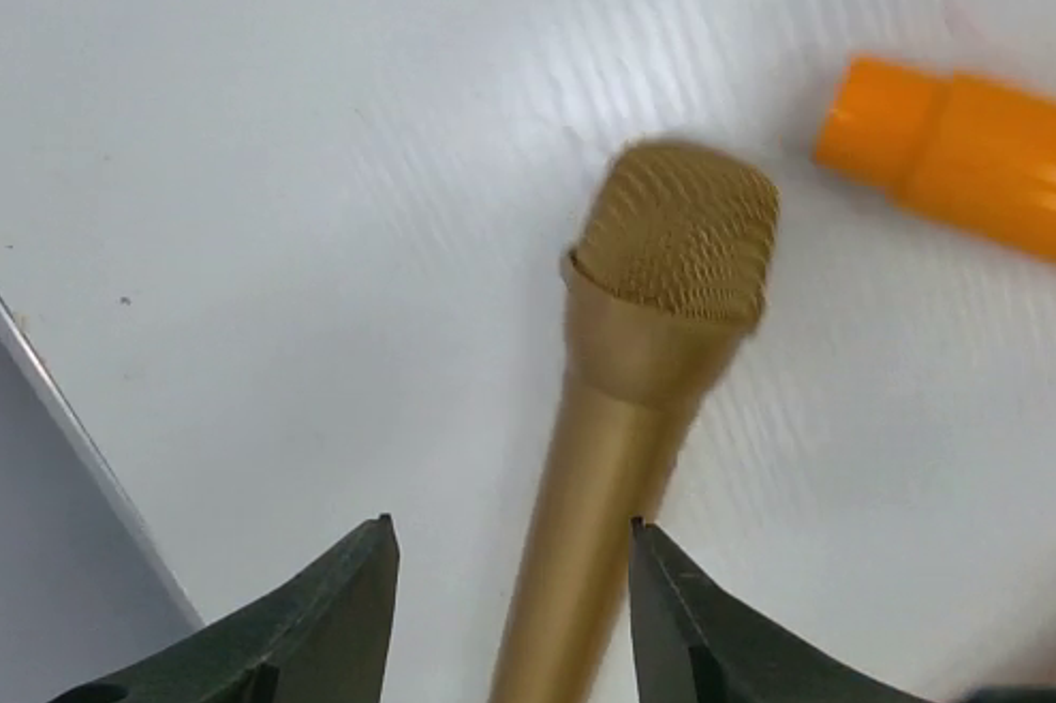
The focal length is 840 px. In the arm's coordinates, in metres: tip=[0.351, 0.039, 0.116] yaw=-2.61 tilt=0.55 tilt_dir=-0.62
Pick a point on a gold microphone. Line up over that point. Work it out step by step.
Gold microphone: at (618, 469)
Going straight down, the gripper lands at: (586, 421)
Gap right in the picture ~ 0.008 m
Gap up in the picture ~ -0.012 m
Picture right, in the arm's axes = (cos(yaw), sin(yaw)) = (cos(-2.61), sin(-2.61)) = (-0.862, -0.507)
Picture up, in the arm's axes = (-sin(yaw), cos(yaw)) = (0.507, -0.862)
Move = gap right * picture right + gap up * picture up = 0.008 * (-0.862, -0.507) + (-0.012) * (0.507, -0.862) = (-0.013, 0.006) m
Goal = tip + move = (0.351, 0.039) + (-0.013, 0.006) = (0.338, 0.045) m
Distance to move = sqrt((-0.013)**2 + 0.006**2) = 0.014 m
Already lined up (within 0.02 m)? 0.014 < 0.02, so yes
